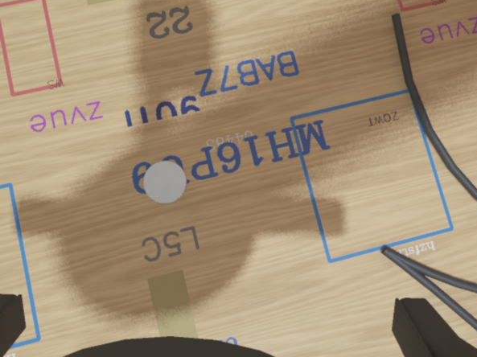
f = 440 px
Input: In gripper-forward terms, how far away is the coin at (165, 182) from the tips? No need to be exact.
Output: 4 in
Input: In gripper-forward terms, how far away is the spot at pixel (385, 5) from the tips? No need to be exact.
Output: 6 in
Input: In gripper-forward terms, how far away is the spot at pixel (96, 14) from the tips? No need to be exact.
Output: 5 in
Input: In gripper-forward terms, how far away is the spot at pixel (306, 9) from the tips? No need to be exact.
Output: 5 in
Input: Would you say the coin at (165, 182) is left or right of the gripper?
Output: left
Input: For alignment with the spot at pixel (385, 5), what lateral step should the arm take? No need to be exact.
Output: right 3 in
